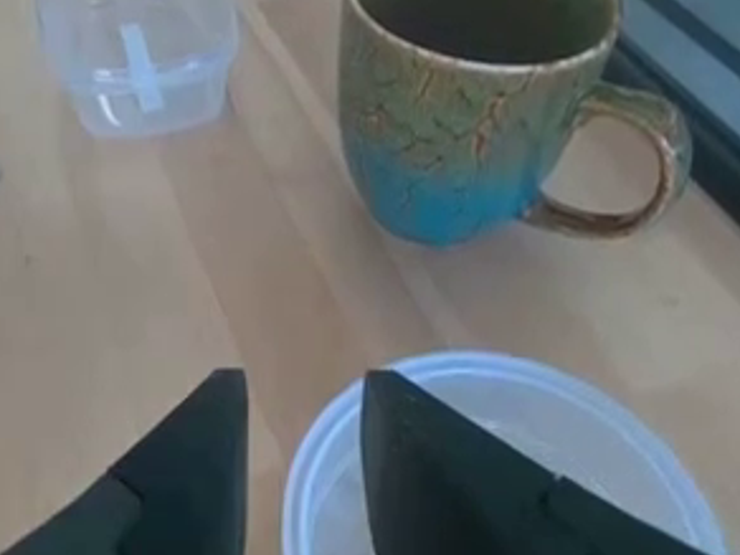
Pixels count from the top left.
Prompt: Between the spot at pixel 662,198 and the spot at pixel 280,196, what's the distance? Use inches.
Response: 6.5 inches

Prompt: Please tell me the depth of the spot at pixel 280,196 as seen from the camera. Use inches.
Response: 15.5 inches

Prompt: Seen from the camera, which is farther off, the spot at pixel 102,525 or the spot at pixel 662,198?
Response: the spot at pixel 662,198

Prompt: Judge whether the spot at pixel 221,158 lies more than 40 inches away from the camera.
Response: no

